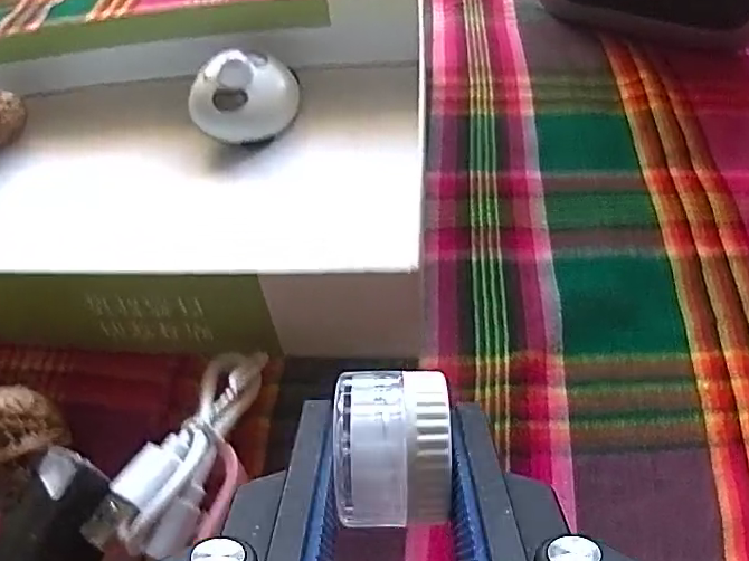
Query: Do you think the white round gadget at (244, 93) is too wide for the gripper fingers if they open to 100mm? (yes/no)
Result: no
Query: Must the white round gadget go left or right to be in the horizontal centre of the picture?
Result: right
